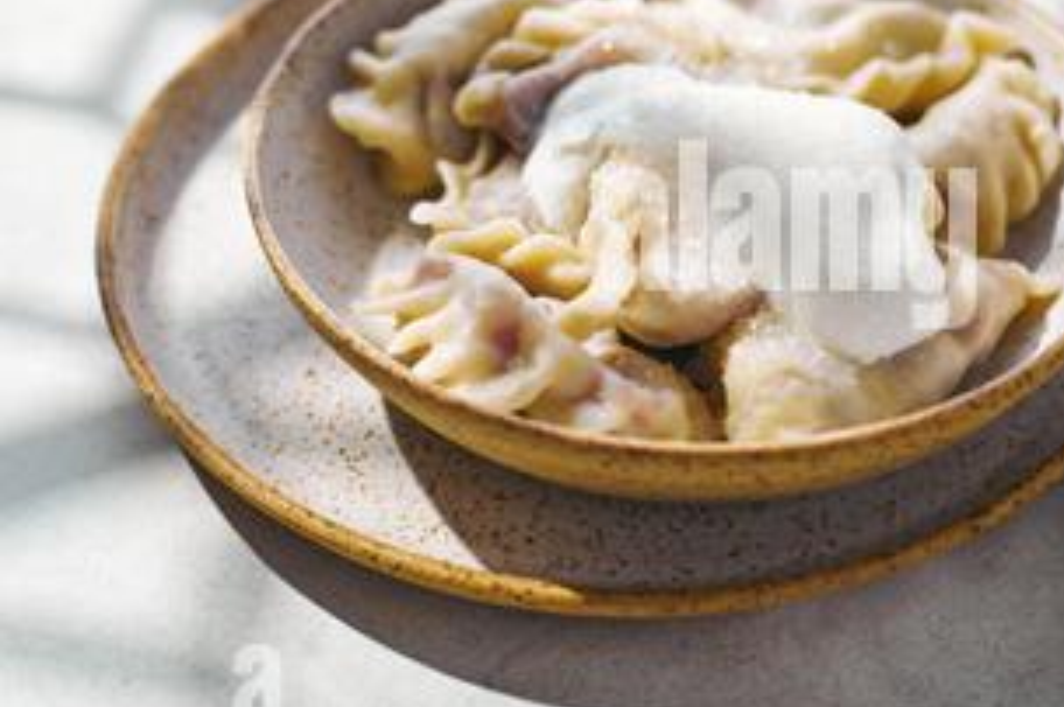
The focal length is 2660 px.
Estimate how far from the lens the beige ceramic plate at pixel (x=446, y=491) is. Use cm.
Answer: ~54.1 cm.
